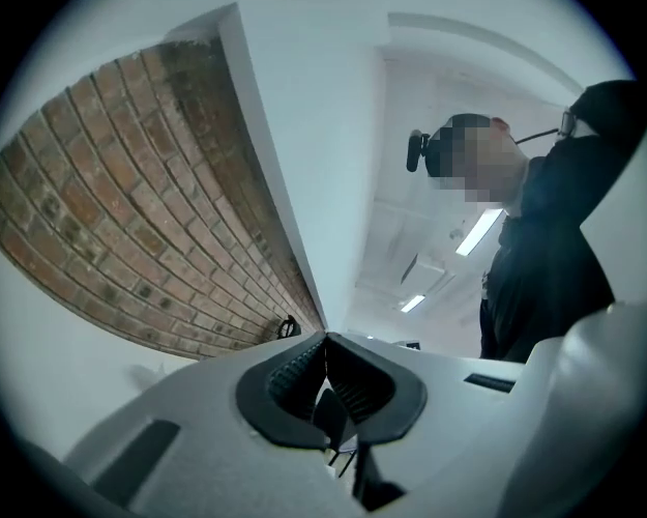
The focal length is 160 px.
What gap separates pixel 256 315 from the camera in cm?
80.6

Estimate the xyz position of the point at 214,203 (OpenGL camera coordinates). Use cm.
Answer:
(-34.4, 17.5, -42.3)

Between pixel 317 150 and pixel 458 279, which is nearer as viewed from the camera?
pixel 317 150

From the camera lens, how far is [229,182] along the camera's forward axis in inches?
17.33

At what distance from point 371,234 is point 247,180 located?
242.6cm

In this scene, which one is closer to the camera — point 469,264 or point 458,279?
point 469,264

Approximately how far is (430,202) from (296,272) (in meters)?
1.934

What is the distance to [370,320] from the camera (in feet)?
13.957

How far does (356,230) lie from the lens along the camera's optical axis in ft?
5.620

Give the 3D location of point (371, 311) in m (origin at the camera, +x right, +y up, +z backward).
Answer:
(1.390, -1.535, -4.354)

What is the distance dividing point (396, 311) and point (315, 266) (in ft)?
13.454

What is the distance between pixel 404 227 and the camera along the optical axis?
2243 mm

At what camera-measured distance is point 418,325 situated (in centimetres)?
384.8

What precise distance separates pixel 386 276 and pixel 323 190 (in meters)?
3.007

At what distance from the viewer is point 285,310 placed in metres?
1.112

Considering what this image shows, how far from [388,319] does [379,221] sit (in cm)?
309.2

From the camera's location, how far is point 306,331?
1.784m

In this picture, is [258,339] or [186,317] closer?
[186,317]

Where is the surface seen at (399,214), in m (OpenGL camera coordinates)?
(1.114, 0.650, -2.132)

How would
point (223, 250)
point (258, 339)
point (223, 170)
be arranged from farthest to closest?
point (258, 339) → point (223, 250) → point (223, 170)

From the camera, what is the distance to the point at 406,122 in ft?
4.031

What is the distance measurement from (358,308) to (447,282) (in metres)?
2.747

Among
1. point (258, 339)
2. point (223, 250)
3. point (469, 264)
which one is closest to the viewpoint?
point (223, 250)
